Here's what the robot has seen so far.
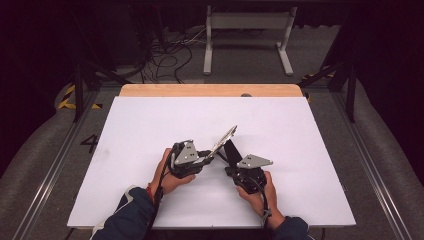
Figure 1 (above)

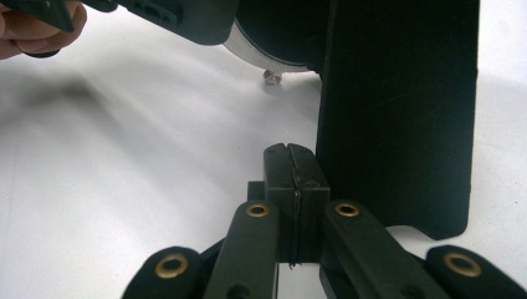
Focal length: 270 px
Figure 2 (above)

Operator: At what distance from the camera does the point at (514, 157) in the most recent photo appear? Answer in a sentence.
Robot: The camera is separated from the point at (514, 157) in the most recent photo by 13.4 cm.
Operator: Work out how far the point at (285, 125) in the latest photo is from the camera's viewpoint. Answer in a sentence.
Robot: The camera is separated from the point at (285, 125) in the latest photo by 15.9 cm.
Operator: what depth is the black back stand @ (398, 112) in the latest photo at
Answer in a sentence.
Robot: The range from the camera to the black back stand @ (398, 112) in the latest photo is 9.0 cm.
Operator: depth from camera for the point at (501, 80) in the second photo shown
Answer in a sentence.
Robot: The point at (501, 80) in the second photo shown sits 16.6 cm from the camera.
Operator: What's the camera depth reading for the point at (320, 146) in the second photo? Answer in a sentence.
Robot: The depth of the point at (320, 146) in the second photo is 9.0 cm.
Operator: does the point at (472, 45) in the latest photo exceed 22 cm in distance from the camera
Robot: Nope
